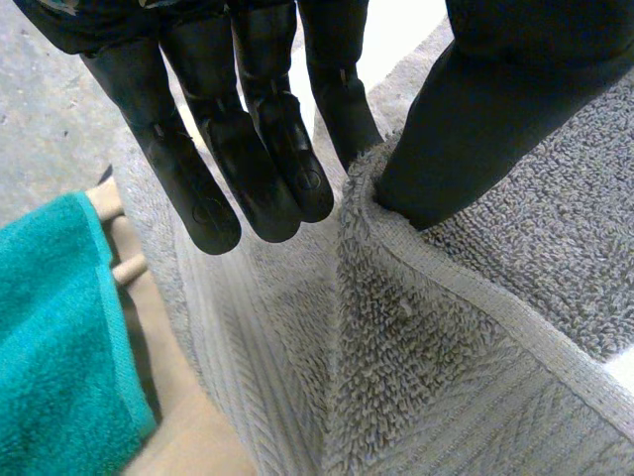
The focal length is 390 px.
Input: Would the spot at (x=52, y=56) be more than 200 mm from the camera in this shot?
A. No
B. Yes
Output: B. Yes
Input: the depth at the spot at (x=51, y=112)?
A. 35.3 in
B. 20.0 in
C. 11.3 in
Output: B. 20.0 in
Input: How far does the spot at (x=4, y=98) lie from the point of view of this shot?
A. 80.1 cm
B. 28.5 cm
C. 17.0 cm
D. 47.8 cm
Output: D. 47.8 cm
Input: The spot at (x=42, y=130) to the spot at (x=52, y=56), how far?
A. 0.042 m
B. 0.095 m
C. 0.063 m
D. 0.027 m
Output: B. 0.095 m
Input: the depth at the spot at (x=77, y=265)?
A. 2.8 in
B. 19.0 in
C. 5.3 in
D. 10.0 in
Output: D. 10.0 in
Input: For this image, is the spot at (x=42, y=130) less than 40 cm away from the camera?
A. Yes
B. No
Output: B. No
